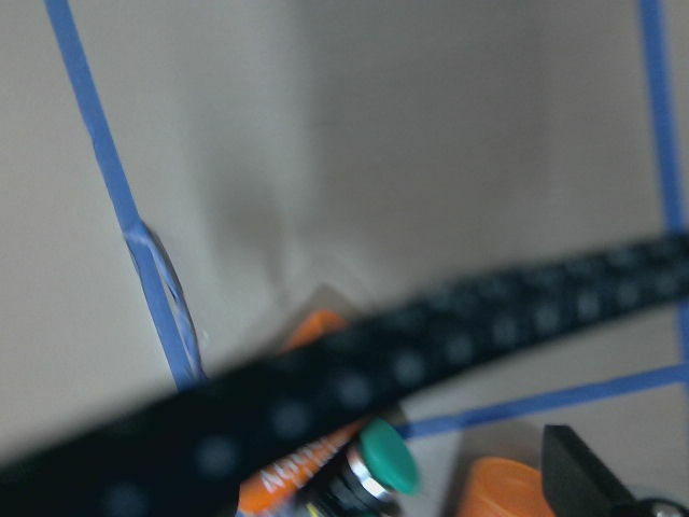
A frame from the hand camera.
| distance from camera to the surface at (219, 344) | 24.0cm |
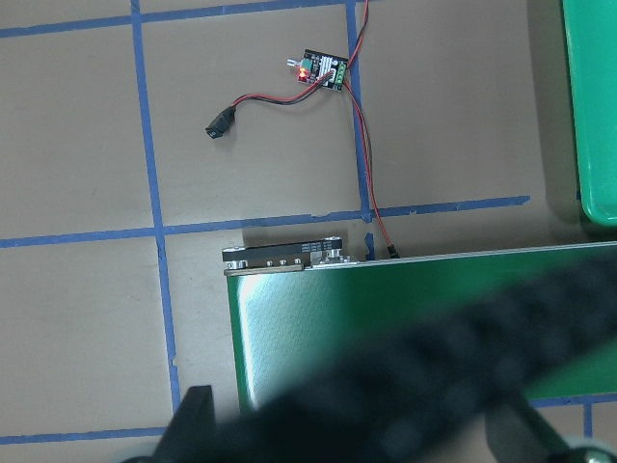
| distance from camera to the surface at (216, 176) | 50.8cm |
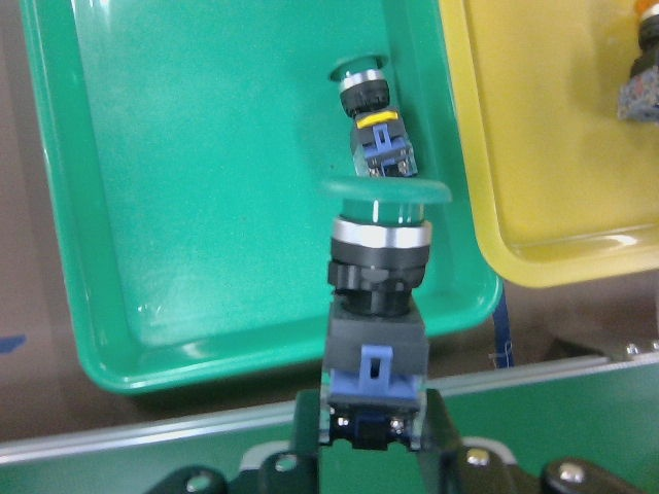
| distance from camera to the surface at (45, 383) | 28.4cm |
